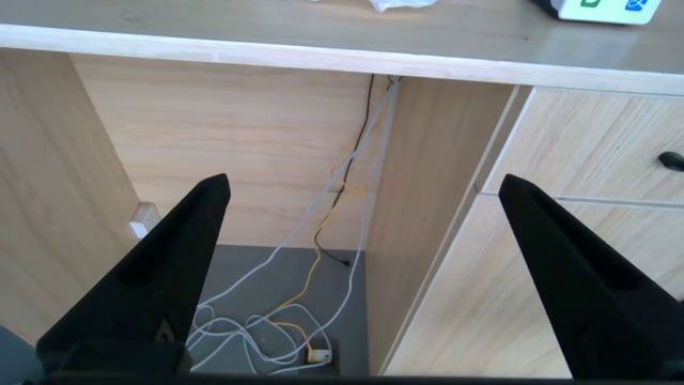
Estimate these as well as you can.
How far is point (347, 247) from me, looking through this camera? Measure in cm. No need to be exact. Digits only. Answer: 132
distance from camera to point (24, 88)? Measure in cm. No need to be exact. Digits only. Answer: 70
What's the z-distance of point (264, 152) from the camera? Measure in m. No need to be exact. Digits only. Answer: 1.00
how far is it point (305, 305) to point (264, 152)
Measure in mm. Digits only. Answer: 520
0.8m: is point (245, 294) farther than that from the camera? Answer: yep
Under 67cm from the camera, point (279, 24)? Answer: yep
